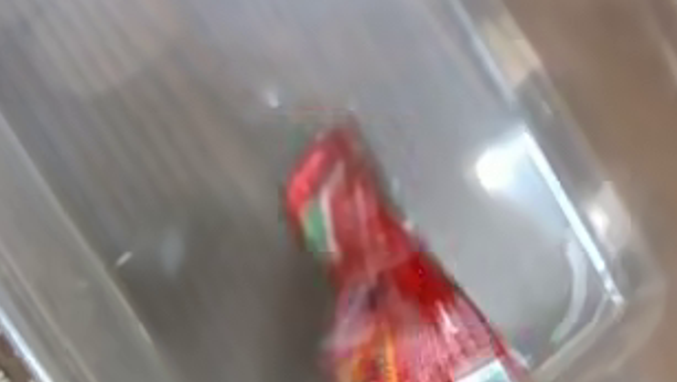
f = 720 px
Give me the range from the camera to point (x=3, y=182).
24.9 centimeters
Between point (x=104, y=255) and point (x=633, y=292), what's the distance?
20.4 centimeters
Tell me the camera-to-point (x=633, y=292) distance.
28.3 centimeters
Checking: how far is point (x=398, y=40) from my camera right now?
28.1 centimeters
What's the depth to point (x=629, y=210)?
27.9 centimeters
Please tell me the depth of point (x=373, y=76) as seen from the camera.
27.7 centimeters
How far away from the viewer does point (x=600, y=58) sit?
24.4 centimeters
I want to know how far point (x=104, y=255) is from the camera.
25.1 centimeters
